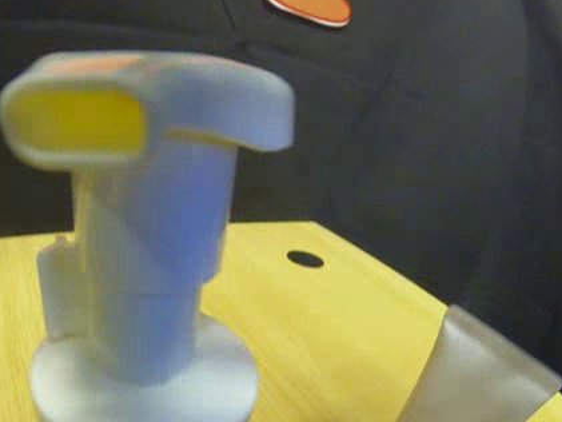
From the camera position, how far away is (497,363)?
0.147 m

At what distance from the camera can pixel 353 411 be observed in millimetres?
313

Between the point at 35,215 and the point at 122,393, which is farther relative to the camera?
the point at 35,215

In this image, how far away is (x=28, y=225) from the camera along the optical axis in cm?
50.4

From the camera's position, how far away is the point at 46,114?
0.049m

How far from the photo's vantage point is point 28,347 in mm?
292

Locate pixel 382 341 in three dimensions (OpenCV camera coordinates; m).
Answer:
(0.115, 0.148, 0.433)

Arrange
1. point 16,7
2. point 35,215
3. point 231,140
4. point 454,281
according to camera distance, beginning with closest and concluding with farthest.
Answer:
point 231,140 < point 16,7 < point 35,215 < point 454,281

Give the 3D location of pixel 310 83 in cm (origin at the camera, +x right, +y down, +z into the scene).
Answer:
(5.6, -21.6, 62.0)

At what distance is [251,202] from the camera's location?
0.675 m

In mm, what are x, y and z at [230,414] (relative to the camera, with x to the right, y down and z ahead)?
(-7, 41, 69)

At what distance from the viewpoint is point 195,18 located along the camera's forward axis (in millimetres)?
474

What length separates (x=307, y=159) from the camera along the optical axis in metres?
0.690

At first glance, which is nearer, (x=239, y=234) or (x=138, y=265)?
(x=138, y=265)

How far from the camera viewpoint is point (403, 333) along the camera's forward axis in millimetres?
462

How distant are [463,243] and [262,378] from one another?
0.466 metres

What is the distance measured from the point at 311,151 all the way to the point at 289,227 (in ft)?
0.482

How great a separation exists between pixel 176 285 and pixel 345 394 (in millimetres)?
320

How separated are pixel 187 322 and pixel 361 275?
1.769ft

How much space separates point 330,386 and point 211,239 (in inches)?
12.65

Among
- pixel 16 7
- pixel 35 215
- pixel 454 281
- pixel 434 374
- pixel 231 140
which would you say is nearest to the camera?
pixel 231 140

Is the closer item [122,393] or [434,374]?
[122,393]

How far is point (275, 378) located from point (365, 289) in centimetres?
24.9
